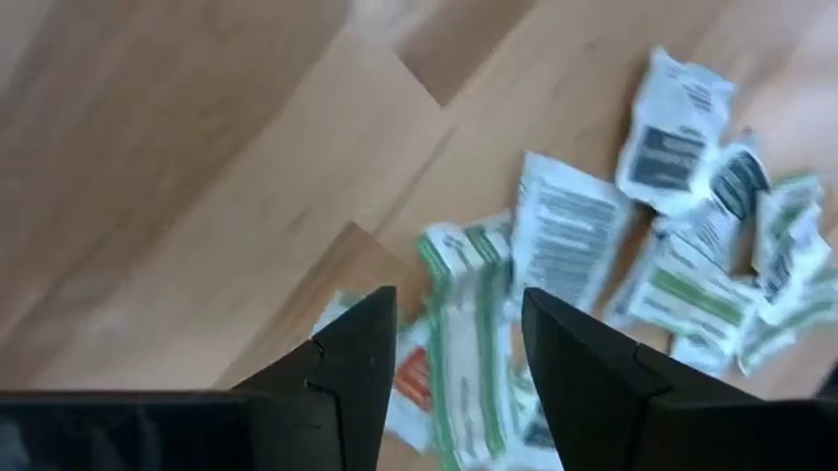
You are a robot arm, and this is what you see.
### Sideways move to line up with the white packet at pixel (685, 93), please. In cm, please.
Approximately 8 cm right.

### How far away does the white packet at pixel (685, 93) sit from the point where this was shot? In cm, please.
Around 15 cm.

